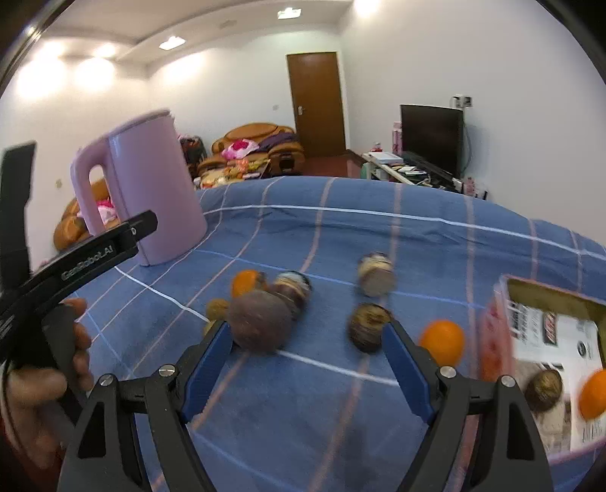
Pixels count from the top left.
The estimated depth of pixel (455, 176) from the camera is 117.6cm.
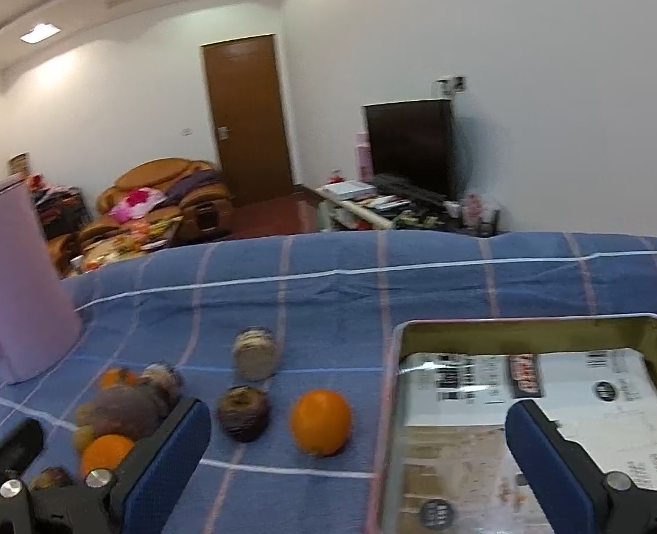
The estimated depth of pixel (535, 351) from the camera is 22.1cm.
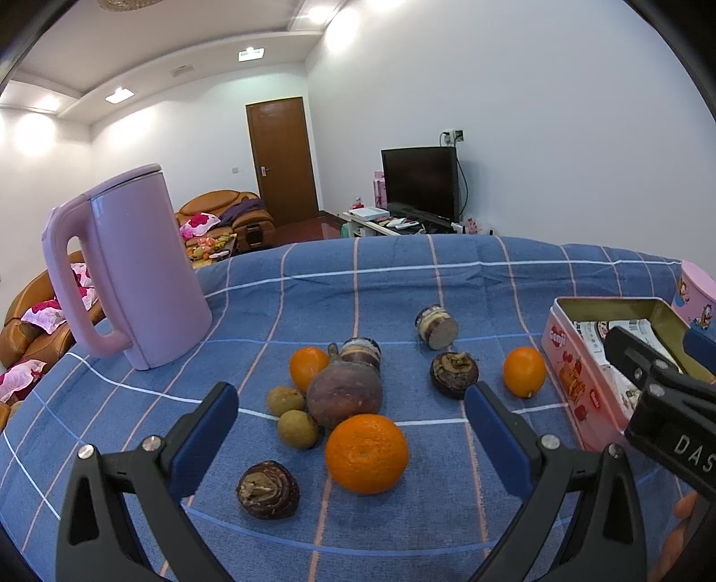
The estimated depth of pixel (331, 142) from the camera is 313.5cm.
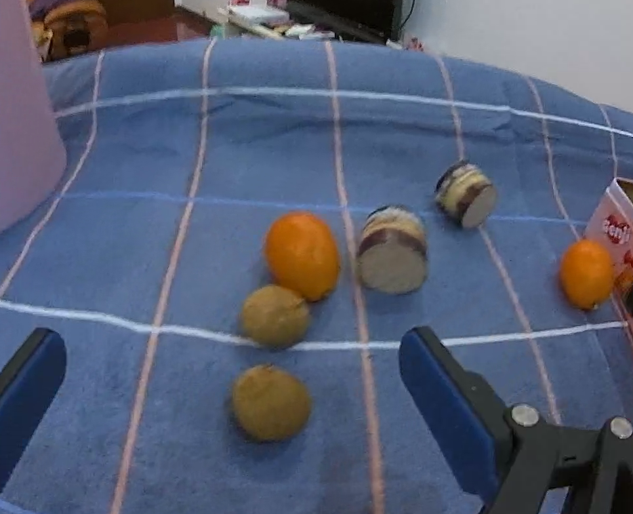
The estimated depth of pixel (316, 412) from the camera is 14.8cm.
